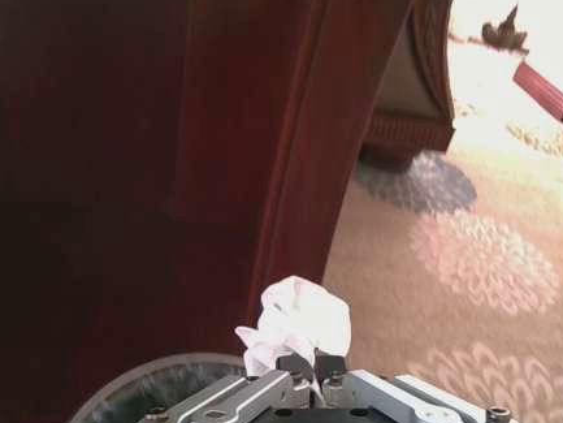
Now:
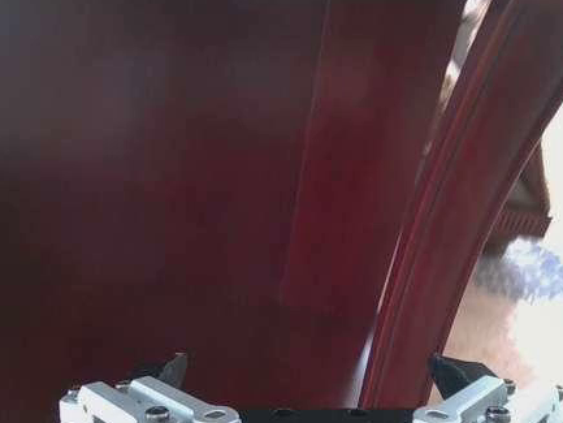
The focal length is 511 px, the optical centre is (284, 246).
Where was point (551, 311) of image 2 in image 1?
[453, 223]
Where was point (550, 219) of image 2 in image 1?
[454, 130]
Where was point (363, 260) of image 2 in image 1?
[259, 167]
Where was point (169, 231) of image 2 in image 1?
[36, 138]
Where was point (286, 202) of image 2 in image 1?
[170, 101]
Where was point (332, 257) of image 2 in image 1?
[225, 164]
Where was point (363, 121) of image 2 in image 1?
[251, 3]
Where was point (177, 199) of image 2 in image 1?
[41, 100]
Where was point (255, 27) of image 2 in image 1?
out of view
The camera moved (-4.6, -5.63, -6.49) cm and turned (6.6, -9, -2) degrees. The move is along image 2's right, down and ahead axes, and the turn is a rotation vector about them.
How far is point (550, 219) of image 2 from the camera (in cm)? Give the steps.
In image 1: (454, 130)
Lens distortion: small
Corrected for the turn = (454, 130) rotated by (-6.6, 9, 2) degrees = (548, 193)
Disparity in y = 193 − 219 = -26 px
Pixels from centre = 193 − 246 = -53 px
Depth = (focal length × move down − pixels from centre × move ahead) / disparity = (511 × (-5.63) − (-53) × (-6.49)) / (-26) = (-2876.93 − 343.97) / (-26) = -3220.9 / (-26) = 123.9 cm
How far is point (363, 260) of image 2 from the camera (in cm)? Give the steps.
In image 1: (259, 167)
Lens distortion: small
Corrected for the turn = (259, 167) rotated by (-6.6, 9, 2) degrees = (341, 227)
Disparity in y = 227 − 260 = -33 px
Pixels from centre = 227 − 246 = -19 px
Depth = (focal length × move down − pixels from centre × move ahead) / disparity = (511 × (-5.63) − (-19) × (-6.49)) / (-33) = (-2876.93 − 123.31) / (-33) = -3000.24 / (-33) = 90.9 cm
